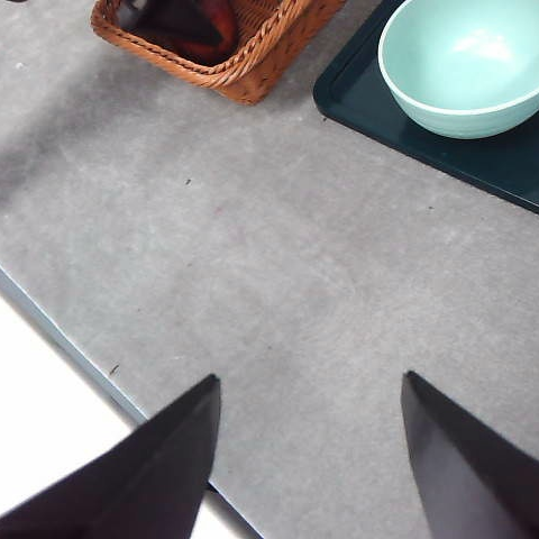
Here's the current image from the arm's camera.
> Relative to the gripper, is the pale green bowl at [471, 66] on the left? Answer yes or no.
No
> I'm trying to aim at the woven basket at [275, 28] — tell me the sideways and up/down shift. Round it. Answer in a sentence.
Move the gripper 2 centimetres to the left and 10 centimetres up.
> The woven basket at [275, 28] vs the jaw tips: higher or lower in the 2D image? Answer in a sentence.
In the 2D image, the woven basket at [275, 28] appears higher than the jaw tips.
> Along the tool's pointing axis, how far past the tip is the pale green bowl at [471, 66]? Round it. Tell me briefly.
30 centimetres or so.
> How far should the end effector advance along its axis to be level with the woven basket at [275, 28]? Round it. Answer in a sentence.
The woven basket at [275, 28] is 30 centimetres ahead.
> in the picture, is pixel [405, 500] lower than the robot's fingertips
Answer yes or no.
Yes.
